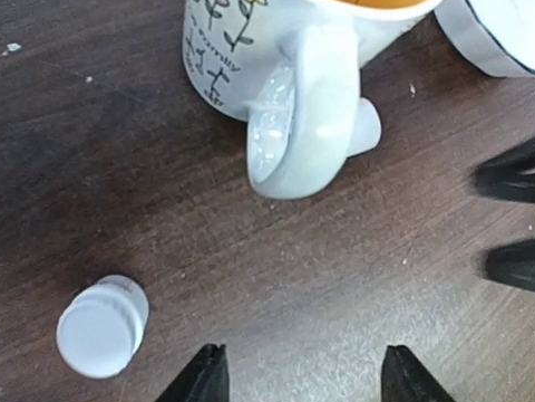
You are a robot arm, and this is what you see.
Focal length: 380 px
Prompt: If you had to point to where the white bottle located at (x=99, y=328) is, would you point left or right of centre?
Response: left

Prompt: Would turning the camera right swing it away from or toward the white scalloped dish located at (x=498, y=16)?
Response: toward

